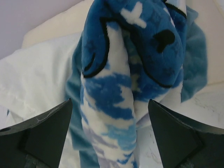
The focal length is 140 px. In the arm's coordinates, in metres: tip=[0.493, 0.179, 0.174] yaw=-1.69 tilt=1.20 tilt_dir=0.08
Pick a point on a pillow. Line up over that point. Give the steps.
Pillow: pixel (60, 28)
Where the gripper would land: (117, 105)
Error right in the image: about -0.176 m
Error up in the image: about 0.212 m
Image right, in the arm's axes = (cos(yaw), sin(yaw)) = (cos(-1.69), sin(-1.69)) = (-0.119, -0.993)
Image up, in the arm's axes = (-sin(yaw), cos(yaw)) = (0.993, -0.119)
Move = error right * image right + error up * image up = -0.176 * (-0.119, -0.993) + 0.212 * (0.993, -0.119) = (0.231, 0.150) m
Goal = tip + move = (0.493, 0.179) + (0.231, 0.150) = (0.724, 0.329) m
Distance to move = sqrt(0.231^2 + 0.150^2) = 0.275 m
Already lined up (within 0.02 m)? 0.275 >= 0.02, so no
